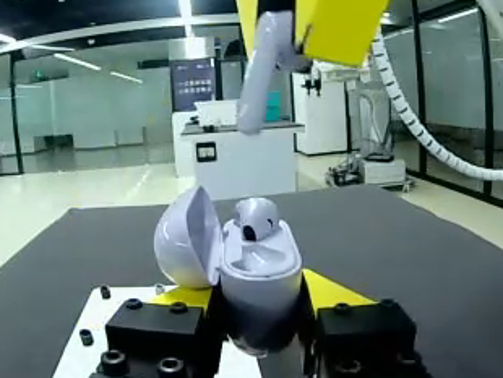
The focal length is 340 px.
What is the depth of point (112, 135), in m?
4.61
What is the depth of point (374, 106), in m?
2.89
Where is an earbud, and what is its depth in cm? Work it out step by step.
Pixel: (257, 219)
Opposite edges: (234, 219), (278, 219)
Size in the image = 278 - 234 = 44 px
Physical size: about 1.5 cm
Distance from the camera = focal length * physical size / size in the image = 340 * 1.5 / 44 = 11.6 cm
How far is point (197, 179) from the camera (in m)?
2.40
